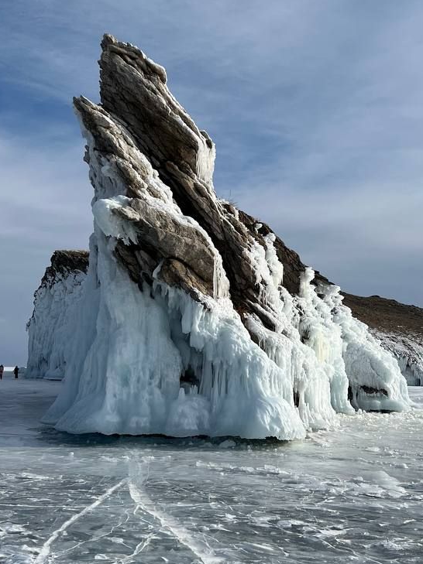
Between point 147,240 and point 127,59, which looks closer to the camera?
point 147,240

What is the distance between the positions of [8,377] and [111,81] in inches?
2055

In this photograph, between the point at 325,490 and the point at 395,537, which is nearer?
the point at 395,537

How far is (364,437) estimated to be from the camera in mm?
19891

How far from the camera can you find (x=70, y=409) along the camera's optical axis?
767 inches

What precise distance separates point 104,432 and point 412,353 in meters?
62.9

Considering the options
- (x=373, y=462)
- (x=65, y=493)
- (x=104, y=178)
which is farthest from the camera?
(x=104, y=178)

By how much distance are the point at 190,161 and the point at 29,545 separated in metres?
17.0

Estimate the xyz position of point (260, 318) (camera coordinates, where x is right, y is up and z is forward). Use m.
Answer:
(1.64, -1.20, 21.15)

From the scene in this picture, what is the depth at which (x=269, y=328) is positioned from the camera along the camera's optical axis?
21173 mm

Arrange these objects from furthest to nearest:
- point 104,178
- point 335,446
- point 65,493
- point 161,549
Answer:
point 104,178 → point 335,446 → point 65,493 → point 161,549

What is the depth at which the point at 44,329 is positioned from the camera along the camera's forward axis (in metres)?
68.1

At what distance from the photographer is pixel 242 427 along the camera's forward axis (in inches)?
676

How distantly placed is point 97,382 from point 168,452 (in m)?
4.28

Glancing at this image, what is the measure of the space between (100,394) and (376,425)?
11424mm

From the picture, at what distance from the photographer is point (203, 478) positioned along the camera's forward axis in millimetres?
12166

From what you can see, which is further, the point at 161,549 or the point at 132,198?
the point at 132,198

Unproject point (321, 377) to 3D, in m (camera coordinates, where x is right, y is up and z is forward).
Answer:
(4.14, -3.55, 23.83)

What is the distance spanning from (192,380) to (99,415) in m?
2.90

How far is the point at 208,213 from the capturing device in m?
22.1

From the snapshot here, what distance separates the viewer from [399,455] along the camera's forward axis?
15.7 m

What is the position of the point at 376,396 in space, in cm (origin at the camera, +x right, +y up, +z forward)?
(845, -585, 3263)

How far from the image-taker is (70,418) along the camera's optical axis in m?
19.1
